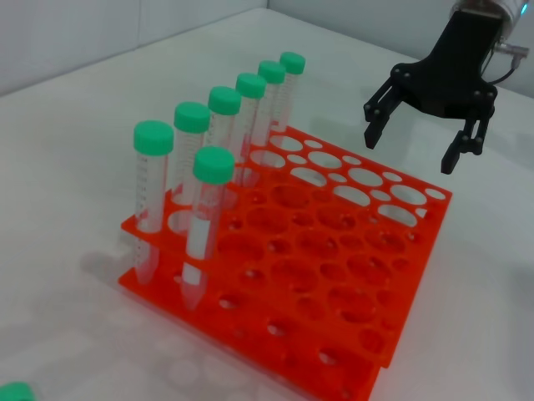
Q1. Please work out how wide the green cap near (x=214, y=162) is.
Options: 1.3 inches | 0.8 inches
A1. 0.8 inches

